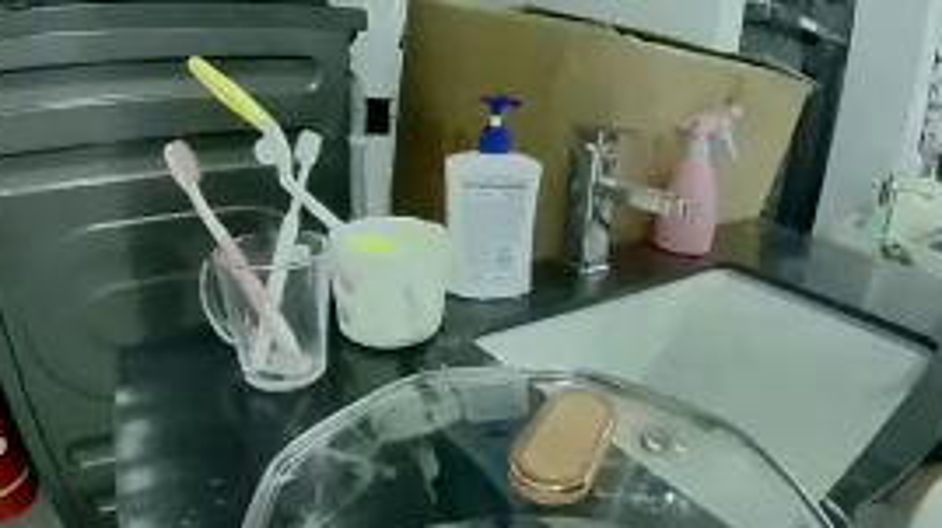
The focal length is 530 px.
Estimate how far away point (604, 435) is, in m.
0.23
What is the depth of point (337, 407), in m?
0.36
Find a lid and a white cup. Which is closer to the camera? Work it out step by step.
Lid: at (460, 445), depth ≈ 32.2 cm
White cup: at (390, 264), depth ≈ 40.0 cm
Depths: 32.2 < 40.0
Closer: lid
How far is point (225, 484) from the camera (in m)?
0.27
